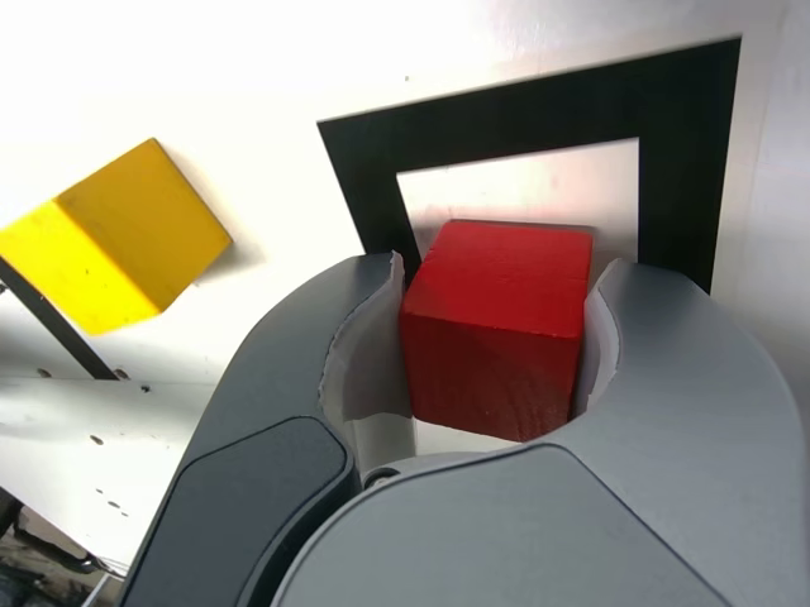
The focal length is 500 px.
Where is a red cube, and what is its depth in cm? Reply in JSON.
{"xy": [494, 304], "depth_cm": 10.7}
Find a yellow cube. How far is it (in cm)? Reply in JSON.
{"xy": [110, 249], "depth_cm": 13.3}
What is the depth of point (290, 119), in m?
0.135
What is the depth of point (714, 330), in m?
0.081
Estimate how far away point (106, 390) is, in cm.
27.3
